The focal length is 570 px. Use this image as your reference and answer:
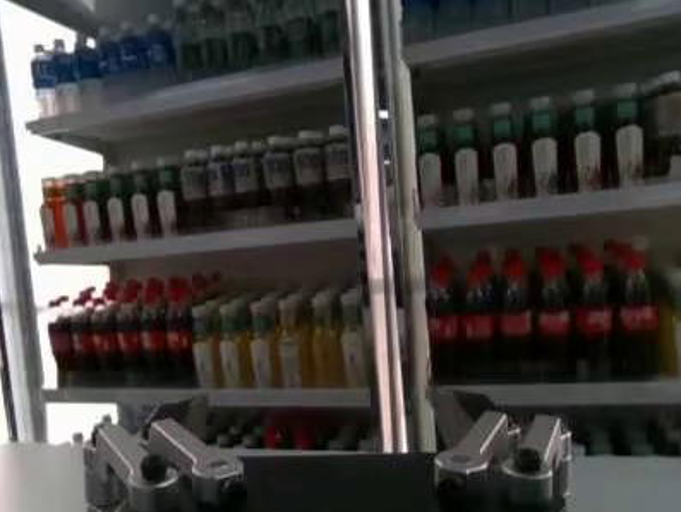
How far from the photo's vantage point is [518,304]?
3.698 feet

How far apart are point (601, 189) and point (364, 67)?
0.505 m

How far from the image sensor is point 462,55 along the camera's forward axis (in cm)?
114.4

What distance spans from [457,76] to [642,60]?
42.5cm

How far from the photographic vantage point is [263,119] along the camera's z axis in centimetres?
154.0

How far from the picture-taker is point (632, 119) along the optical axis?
1.102 metres

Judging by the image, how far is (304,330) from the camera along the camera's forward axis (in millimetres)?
1258

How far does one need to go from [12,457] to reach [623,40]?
133.2 centimetres

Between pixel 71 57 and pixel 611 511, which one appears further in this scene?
pixel 71 57

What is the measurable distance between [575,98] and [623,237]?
1.386 feet

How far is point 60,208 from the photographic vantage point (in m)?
1.439

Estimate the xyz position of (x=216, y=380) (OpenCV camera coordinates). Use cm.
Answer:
(-28.9, 29.0, 130.0)

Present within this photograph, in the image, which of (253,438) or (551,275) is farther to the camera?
(253,438)

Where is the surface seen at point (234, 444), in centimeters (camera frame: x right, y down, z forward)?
(-26.0, 45.7, 135.4)

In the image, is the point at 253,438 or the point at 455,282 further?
the point at 253,438

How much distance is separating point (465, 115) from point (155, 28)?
776mm

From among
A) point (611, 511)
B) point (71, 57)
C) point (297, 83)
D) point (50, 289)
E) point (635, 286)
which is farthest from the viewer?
point (50, 289)

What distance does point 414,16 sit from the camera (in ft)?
3.719

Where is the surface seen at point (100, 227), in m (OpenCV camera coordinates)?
(-0.608, -0.071, 1.409)

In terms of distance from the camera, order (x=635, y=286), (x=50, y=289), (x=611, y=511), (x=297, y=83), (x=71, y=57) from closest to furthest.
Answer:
(x=611, y=511) → (x=635, y=286) → (x=297, y=83) → (x=71, y=57) → (x=50, y=289)

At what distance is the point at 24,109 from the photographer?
2.190 metres

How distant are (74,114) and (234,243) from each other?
0.579m

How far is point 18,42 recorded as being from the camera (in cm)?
214.7
